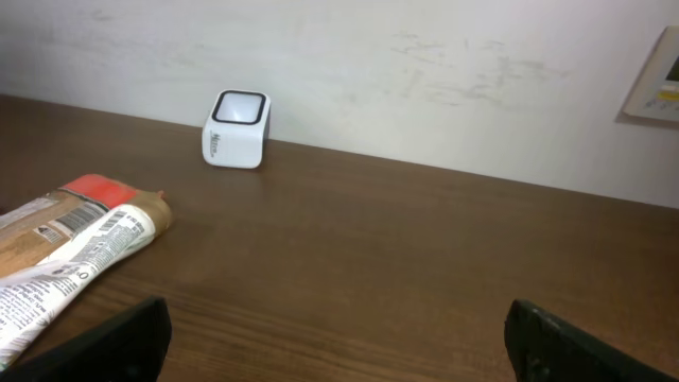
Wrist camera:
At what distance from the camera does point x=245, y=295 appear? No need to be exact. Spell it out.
thirty-two centimetres
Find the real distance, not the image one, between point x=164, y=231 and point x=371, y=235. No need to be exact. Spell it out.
twenty-four centimetres
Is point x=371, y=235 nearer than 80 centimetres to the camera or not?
yes
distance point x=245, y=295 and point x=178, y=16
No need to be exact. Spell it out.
fifty centimetres
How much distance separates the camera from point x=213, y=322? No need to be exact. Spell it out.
twenty-nine centimetres
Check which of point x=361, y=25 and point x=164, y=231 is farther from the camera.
point x=361, y=25
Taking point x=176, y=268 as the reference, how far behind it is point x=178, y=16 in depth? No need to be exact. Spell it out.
twenty-four centimetres
